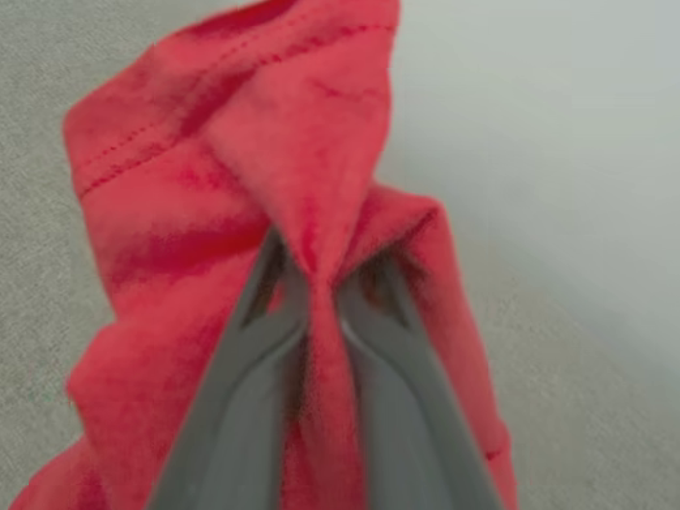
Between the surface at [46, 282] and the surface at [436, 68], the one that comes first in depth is the surface at [46, 282].
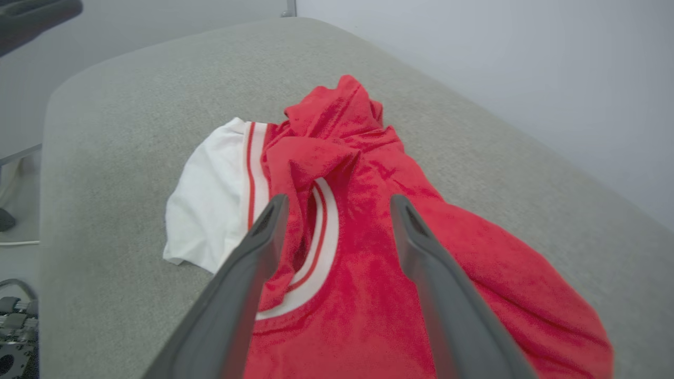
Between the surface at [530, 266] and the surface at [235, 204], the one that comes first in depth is the surface at [530, 266].
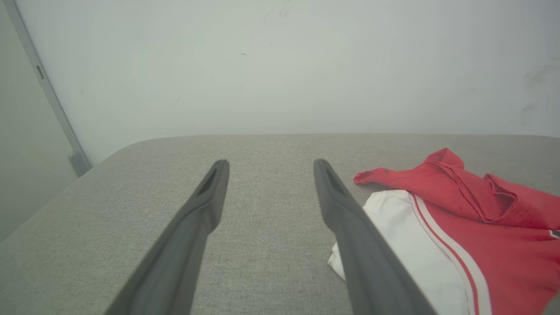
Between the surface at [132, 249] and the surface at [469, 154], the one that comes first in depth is the surface at [132, 249].
